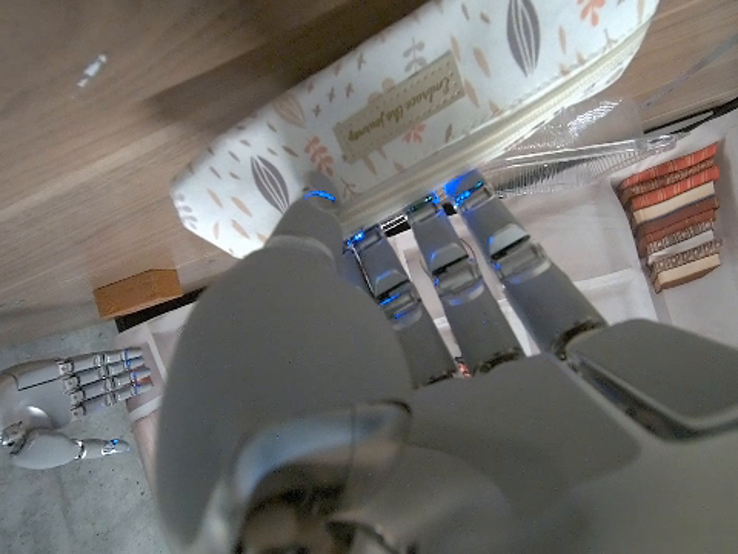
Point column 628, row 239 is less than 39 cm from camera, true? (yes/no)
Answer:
no
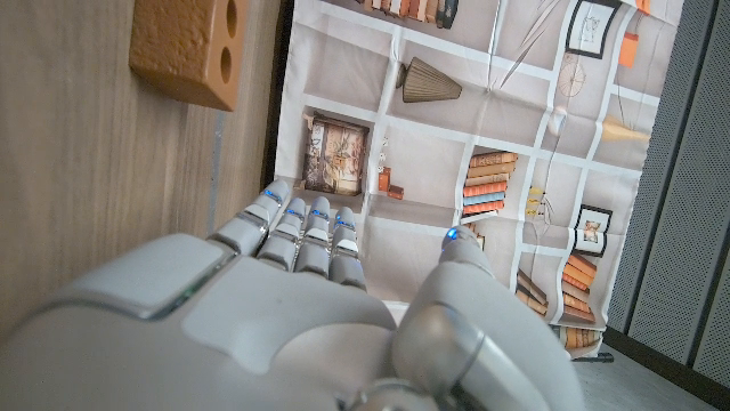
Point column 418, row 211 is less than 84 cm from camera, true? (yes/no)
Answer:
yes
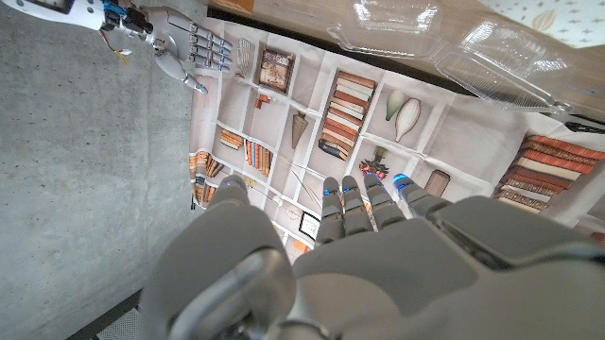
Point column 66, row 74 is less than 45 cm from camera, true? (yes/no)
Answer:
no
